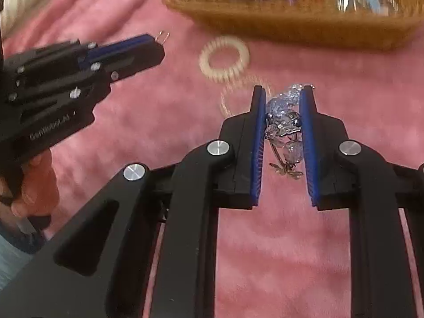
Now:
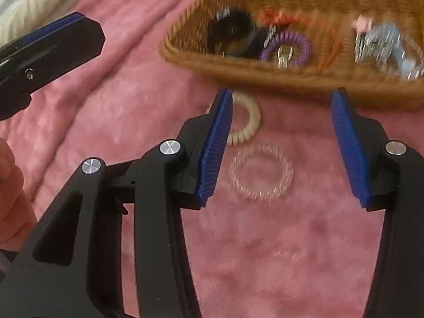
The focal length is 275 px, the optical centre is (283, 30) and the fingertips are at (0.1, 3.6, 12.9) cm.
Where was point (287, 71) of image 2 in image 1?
[272, 8]
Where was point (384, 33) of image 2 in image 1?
out of view
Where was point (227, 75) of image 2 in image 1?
[220, 15]
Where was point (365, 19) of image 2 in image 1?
out of view
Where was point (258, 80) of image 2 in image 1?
[247, 16]
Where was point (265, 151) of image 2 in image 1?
[252, 83]
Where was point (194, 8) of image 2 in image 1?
out of view
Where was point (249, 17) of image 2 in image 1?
out of view
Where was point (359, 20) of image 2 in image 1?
out of view
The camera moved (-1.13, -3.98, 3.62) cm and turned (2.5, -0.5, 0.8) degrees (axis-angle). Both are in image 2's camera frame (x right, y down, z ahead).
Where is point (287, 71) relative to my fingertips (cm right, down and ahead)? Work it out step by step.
Same point in image 1: (272, 8)
Lens distortion: small
Corrected for the turn = (272, 8) rotated by (-2.5, 0.5, -0.8) degrees = (274, 20)
Disparity in y = 20 - 71 = -51 px
Pixels from centre = 20 - 30 = -10 px
Depth = (focal length × move down - pixels from centre × move ahead) / disparity = (275 × (-3.98) - (-10) × 3.62) / (-51) = (-1094.5 - (-36.2)) / (-51) = -1058.3 / (-51) = 20.8 cm
Right of the camera = (x - centre x) × depth / focal length = (287 - 283) × 20.8 / 275 = 0.3 cm
Down from the camera = (y - centre y) × depth / focal length = (71 - 30) × 20.8 / 275 = 3.1 cm
Offset = (right, down, depth) - fingertips = (0.3, 3.1, 20.8) - (0.1, 3.6, 12.9) = (0.2, -0.5, 7.9) cm
Is that point where the fingertips would close? no
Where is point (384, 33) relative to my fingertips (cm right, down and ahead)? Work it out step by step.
Same point in image 1: out of view, so can't triangulate
Estimated depth ≈ 26.0 cm
Right of the camera ≈ 10.0 cm
Down from the camera ≈ 0.2 cm
Offset = (right, down, depth) - fingertips = (10.0, 0.2, 26.0) - (0.1, 3.6, 12.9) = (9.9, -3.4, 13.1) cm
Is that point where the fingertips would close? no
